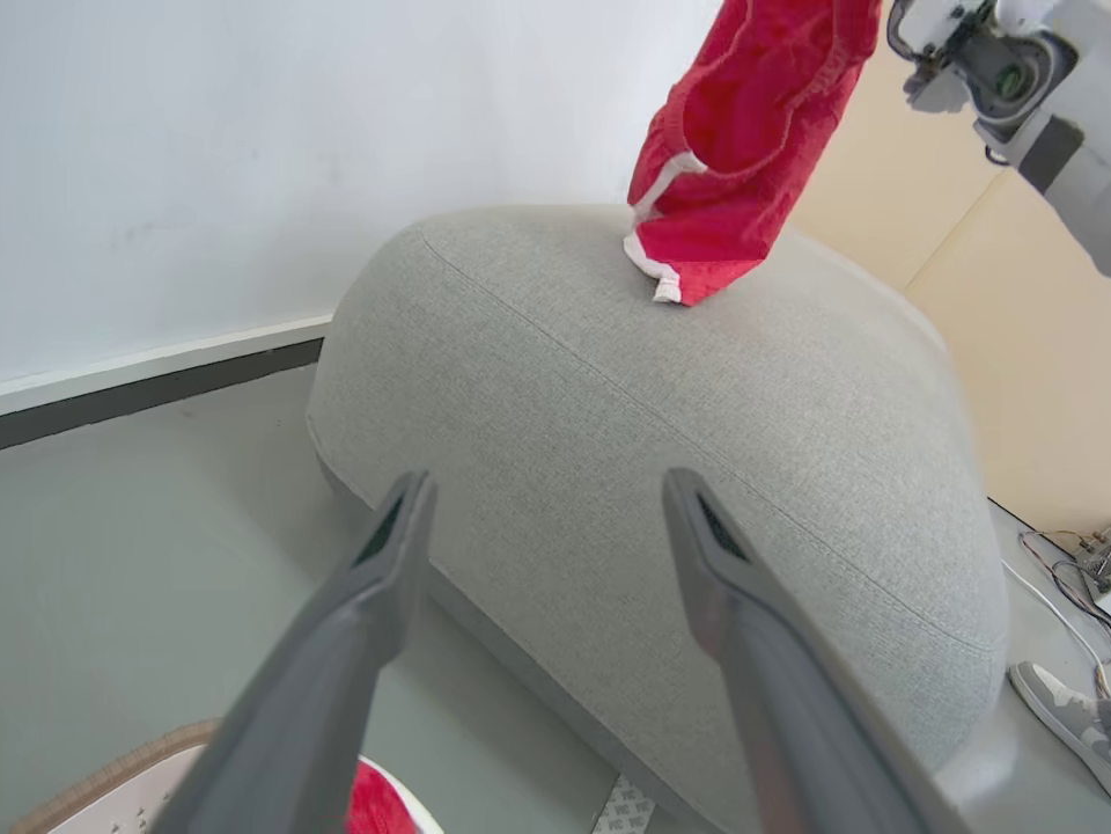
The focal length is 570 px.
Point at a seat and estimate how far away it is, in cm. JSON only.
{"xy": [603, 465], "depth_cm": 37.6}
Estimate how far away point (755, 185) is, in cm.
42.0
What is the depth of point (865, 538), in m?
0.348
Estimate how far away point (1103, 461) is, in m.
1.431
